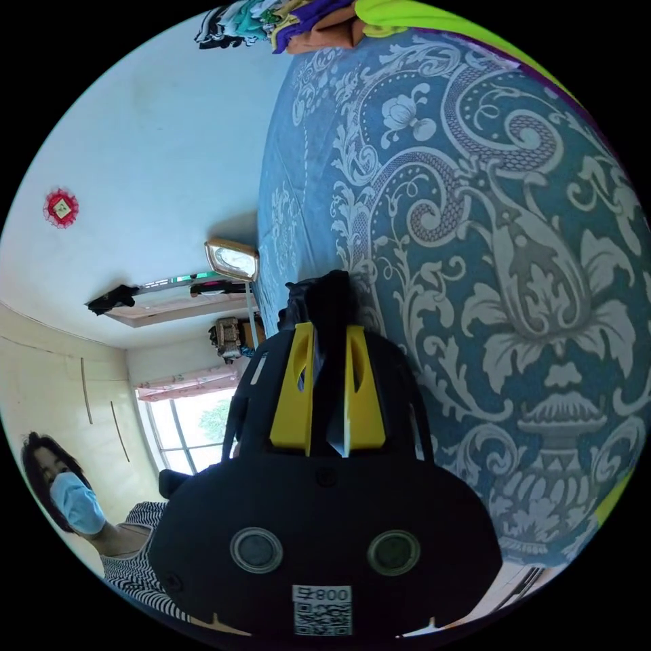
Q1. I want the one farther from the camera, the point at x=389, y=192 or the point at x=203, y=399. Format: JSON
A1. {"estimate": "point at x=203, y=399"}

Q2. Given the point at x=462, y=302 and the point at x=234, y=319, return the one closer to the camera. Format: JSON
A2. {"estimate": "point at x=462, y=302"}

Q3. From the camera, how far is the point at x=469, y=371 in centimetres? Format: JSON
A3. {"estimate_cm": 9.6}

Q4. Where along the depth axis is the point at x=199, y=324, counting from the camera in centimetres? Format: JSON
A4. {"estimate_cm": 273.8}

